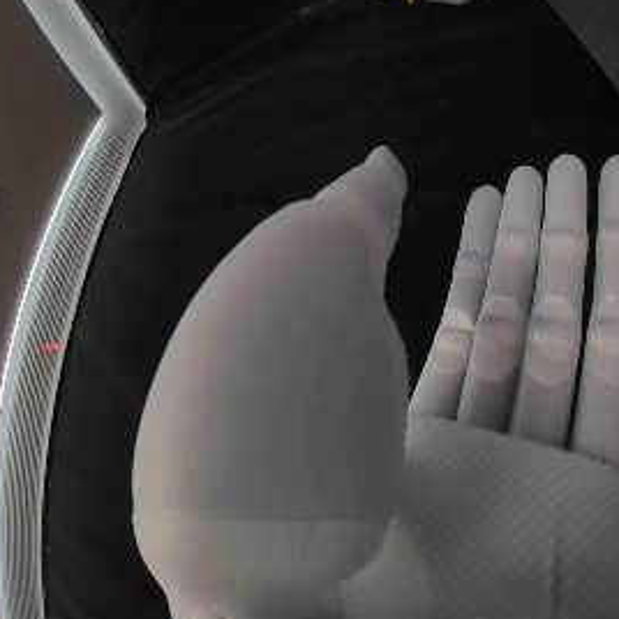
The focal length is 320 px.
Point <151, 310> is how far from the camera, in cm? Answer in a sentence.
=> Point <151, 310> sits about 89.6 cm away.
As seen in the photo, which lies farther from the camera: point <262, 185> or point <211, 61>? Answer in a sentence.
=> Point <211, 61> is the more distant one.
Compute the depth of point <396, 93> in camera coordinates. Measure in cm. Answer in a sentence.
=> I'd say 75.2 cm.
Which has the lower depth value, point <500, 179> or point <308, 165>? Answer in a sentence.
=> The closer one is point <500, 179>.
